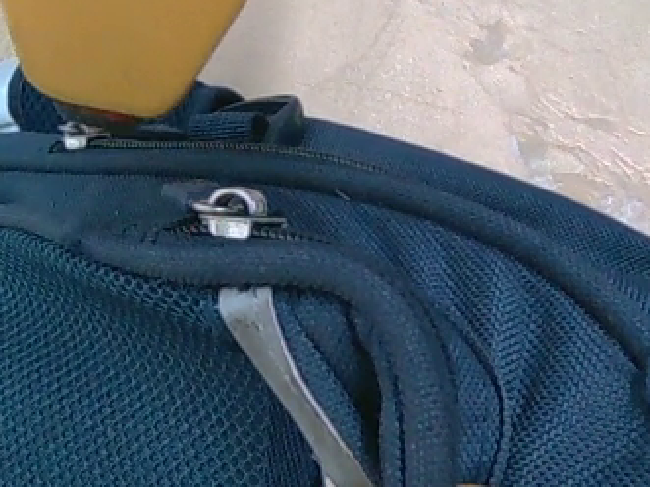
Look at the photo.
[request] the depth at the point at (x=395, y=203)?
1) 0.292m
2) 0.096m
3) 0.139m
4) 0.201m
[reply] 3
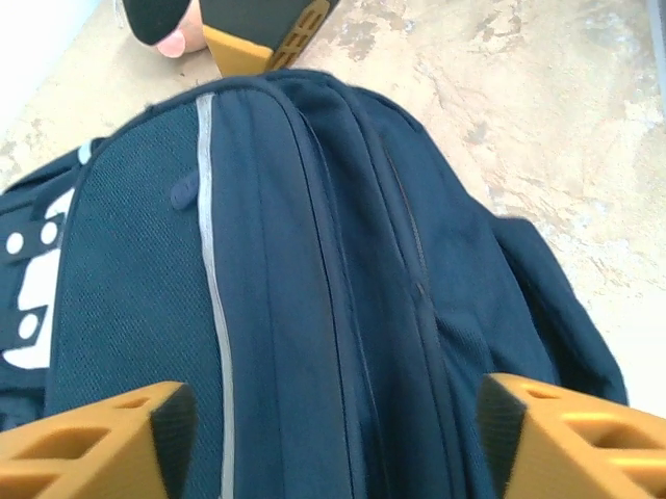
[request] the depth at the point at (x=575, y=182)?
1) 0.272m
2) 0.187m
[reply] 1
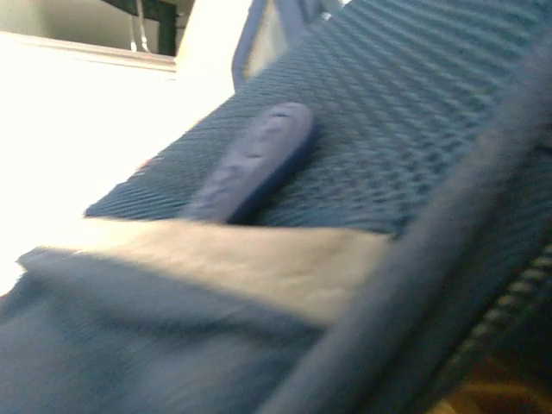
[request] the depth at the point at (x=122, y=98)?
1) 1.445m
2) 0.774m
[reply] 2
